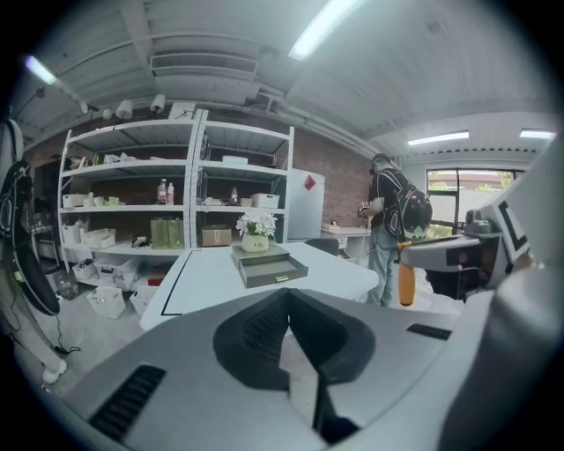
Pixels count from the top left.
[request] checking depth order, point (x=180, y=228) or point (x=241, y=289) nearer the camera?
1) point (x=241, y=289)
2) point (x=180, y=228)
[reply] 1
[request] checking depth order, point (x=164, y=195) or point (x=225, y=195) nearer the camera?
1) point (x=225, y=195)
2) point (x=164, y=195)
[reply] 2
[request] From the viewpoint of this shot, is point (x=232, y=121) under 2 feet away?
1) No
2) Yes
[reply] 1
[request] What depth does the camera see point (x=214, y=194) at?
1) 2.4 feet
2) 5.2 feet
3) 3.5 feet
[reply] 2
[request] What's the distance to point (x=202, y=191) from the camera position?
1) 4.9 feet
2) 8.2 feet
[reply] 1
